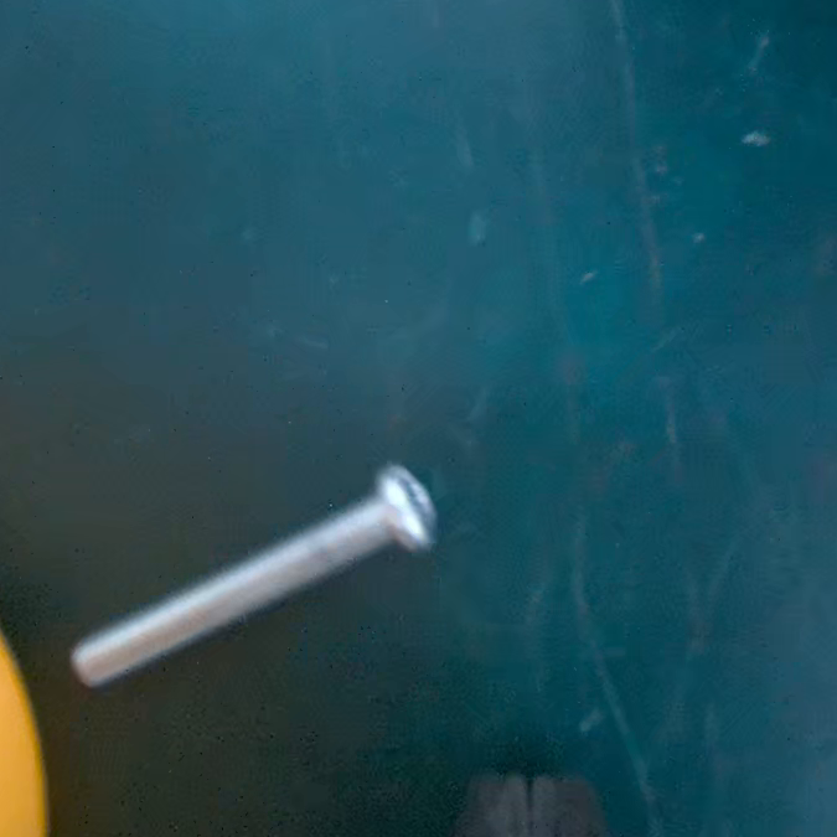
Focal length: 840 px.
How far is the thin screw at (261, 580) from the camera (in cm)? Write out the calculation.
Physical span ≈ 4.6 cm
Edges: (77, 673), (427, 498)
Span in the image = √((427 − 77)² + (673 − 498)²) = 391 px
Distance from the camera = focal length × physical span ÷ span in the image = 840 × 4.6 ÷ 391 = 9.9 cm
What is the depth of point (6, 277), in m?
0.104
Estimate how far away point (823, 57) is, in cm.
10.6
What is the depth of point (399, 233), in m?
0.104
